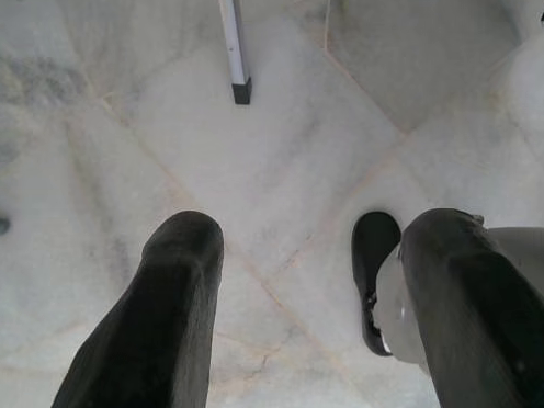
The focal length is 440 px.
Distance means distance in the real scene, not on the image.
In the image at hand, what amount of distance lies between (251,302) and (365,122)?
298 mm

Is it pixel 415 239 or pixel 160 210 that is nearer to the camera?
pixel 415 239

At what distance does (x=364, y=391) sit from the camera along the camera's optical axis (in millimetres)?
603

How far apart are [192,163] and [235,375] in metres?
0.312

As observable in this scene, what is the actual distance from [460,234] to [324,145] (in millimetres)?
538

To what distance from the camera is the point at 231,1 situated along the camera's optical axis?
0.505m

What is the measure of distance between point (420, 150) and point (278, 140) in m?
0.195

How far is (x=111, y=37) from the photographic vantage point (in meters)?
0.660

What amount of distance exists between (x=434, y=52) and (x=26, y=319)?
0.715 m

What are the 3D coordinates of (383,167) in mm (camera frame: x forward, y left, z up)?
(604, -153, 50)

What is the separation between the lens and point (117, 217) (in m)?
0.658

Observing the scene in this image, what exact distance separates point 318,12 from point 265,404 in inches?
21.96

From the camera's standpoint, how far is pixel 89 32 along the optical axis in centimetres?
66.5

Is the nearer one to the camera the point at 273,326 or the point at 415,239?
the point at 415,239

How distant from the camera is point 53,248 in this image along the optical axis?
674 mm

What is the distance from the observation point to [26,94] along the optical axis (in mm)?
681

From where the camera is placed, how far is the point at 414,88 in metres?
0.600

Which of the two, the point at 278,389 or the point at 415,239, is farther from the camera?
the point at 278,389

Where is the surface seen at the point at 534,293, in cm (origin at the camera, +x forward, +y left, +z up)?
(6.7, -4.1, -1.4)

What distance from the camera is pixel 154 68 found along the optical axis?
0.650 metres

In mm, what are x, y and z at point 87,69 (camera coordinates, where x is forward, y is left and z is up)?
(666, 274, 200)
